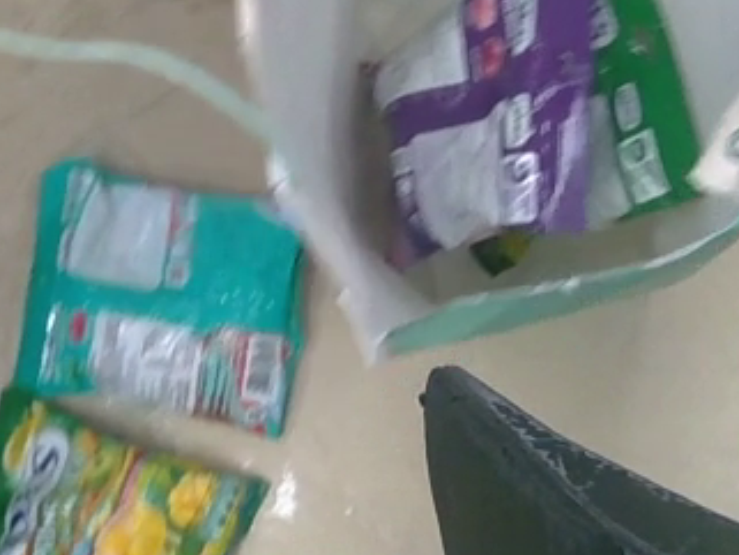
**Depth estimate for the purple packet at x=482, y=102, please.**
40.4 centimeters.

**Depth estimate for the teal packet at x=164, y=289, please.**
47.9 centimeters.

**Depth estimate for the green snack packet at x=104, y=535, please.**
44.0 centimeters.

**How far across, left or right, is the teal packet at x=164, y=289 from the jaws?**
3.6 centimeters left.

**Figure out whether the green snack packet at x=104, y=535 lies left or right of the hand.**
Left.

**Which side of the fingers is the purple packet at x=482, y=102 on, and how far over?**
11.4 centimeters right.

